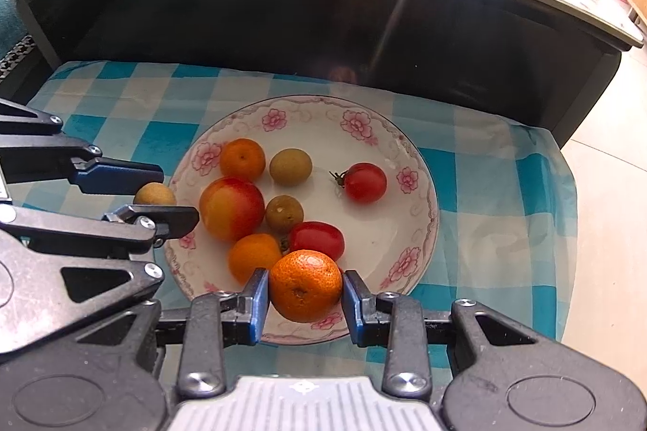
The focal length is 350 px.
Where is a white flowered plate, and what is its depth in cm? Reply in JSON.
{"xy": [399, 151], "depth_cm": 23.2}
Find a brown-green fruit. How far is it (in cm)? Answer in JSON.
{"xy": [153, 194], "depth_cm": 15.8}
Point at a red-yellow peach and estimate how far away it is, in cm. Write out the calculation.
Position in the image: (232, 207)
Edges: (203, 223), (260, 193)
Size in the image = sqrt((260 - 203)**2 + (223 - 193)**2) = 64 px
True size ~ 4.0 cm
Depth = focal length * true size / size in the image = 350 * 4.0 / 64 = 21.9 cm
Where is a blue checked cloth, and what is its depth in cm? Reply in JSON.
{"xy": [489, 207], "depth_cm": 22.9}
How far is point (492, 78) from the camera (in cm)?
24.1
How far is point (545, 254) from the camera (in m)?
0.195
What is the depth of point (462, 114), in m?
0.274
